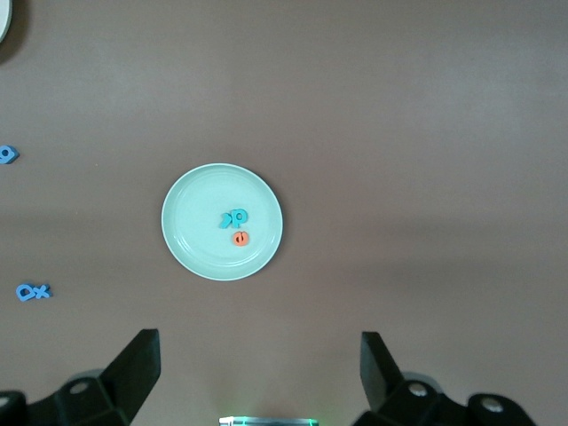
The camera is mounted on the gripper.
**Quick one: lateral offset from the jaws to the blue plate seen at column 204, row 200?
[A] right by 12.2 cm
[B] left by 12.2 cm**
B

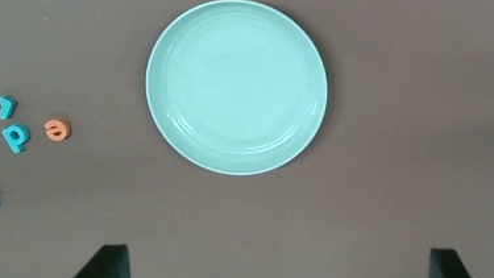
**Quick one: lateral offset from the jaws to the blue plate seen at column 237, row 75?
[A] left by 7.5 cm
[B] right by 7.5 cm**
A

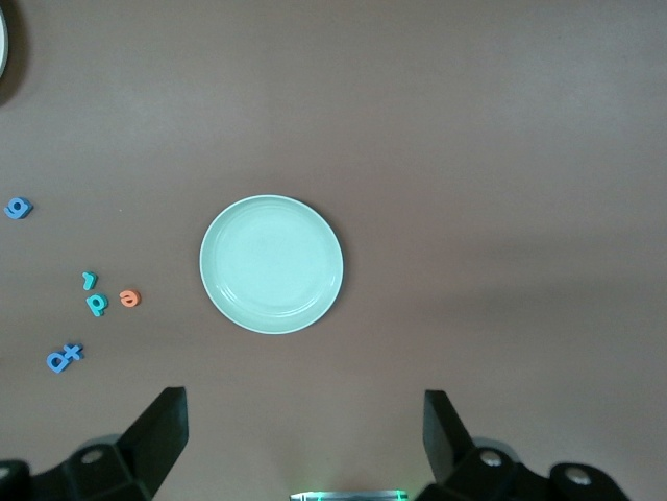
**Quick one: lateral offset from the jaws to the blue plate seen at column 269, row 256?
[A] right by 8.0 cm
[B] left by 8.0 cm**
B

